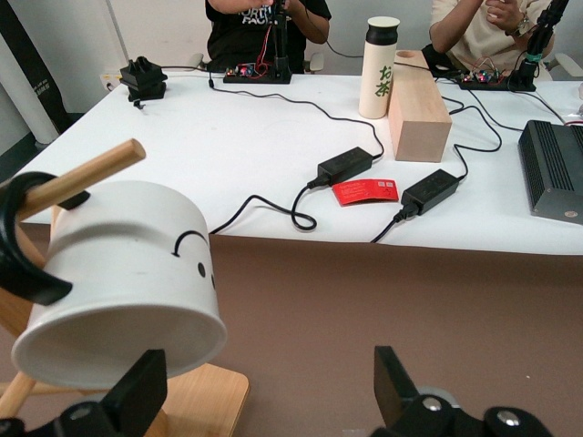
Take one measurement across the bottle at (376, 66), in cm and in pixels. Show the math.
True size: about 6.6 cm
Endpoints: (363, 65), (392, 69)
Size in pixels = sqrt((392 - 363)^2 + (69 - 65)^2) = 29 px
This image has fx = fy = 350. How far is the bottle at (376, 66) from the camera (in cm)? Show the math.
Depth = focal length * true size / size in pixels = 350 * 6.6 / 29 = 79.7 cm
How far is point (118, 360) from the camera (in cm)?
20.9
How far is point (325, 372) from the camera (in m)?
0.41
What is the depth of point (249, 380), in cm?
40.6
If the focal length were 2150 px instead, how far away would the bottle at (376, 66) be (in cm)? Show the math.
Depth = focal length * true size / size in pixels = 2150 * 6.6 / 29 = 489.3 cm
